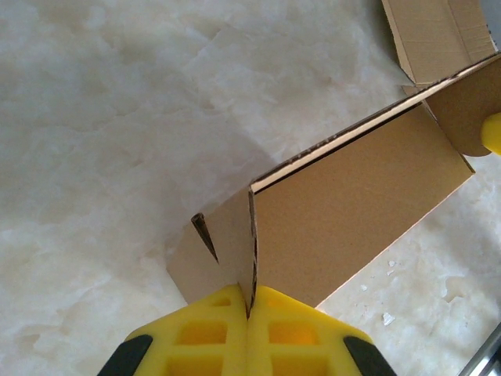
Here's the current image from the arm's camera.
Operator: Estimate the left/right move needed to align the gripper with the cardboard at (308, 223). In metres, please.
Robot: Right by 0.026 metres
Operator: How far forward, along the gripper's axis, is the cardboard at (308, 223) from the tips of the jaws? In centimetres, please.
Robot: ~4.4 centimetres
